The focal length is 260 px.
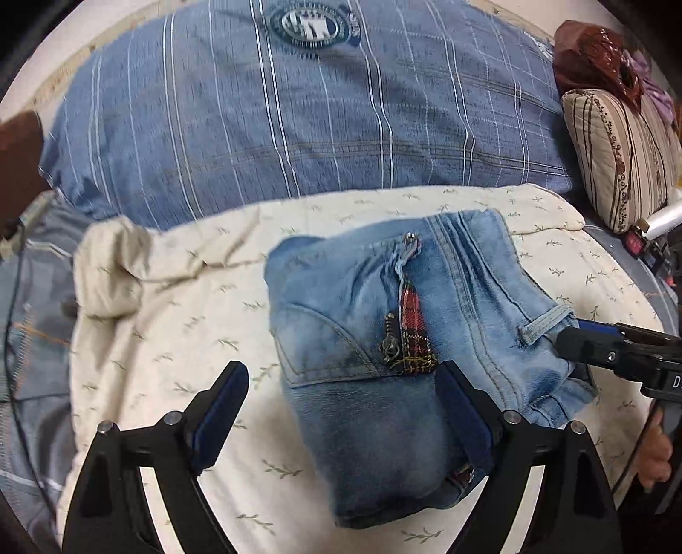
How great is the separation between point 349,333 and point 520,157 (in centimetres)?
50.0

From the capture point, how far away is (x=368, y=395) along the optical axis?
126 mm

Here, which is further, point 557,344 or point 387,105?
point 387,105

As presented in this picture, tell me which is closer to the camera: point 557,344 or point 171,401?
point 557,344

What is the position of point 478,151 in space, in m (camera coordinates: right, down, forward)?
(0.242, -0.243, 0.357)

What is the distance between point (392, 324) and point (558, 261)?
286 mm

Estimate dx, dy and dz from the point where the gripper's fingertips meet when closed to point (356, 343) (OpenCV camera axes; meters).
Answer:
(0.010, -0.006, 0.014)

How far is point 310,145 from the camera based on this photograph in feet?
1.065

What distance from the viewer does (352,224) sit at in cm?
31.1

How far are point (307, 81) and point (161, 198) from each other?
27.3cm

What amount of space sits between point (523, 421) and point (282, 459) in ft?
0.487

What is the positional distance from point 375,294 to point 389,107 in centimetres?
31.9

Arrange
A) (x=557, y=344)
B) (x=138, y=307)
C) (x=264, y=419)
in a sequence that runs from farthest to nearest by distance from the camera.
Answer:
(x=138, y=307)
(x=264, y=419)
(x=557, y=344)

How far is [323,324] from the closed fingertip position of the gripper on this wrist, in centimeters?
3.2

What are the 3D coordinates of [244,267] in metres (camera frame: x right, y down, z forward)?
(-0.107, -0.028, 0.283)

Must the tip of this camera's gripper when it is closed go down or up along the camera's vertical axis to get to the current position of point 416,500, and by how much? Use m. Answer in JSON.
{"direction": "down", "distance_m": 0.060}

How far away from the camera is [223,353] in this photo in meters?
0.208

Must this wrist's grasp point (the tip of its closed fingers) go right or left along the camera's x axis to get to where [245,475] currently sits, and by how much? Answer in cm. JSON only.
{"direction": "left", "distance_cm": 6.4}

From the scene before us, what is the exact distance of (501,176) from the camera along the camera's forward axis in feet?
1.258

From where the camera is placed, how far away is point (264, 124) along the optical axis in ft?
0.976

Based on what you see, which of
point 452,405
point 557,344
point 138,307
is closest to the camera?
point 452,405

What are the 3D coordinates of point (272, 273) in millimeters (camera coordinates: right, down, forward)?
(-56, -16, 214)

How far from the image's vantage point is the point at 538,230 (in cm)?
29.4

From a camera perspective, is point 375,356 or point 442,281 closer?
point 375,356

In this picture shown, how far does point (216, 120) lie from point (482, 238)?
14.28 inches

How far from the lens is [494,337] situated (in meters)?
0.142

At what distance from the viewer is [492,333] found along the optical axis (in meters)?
0.145
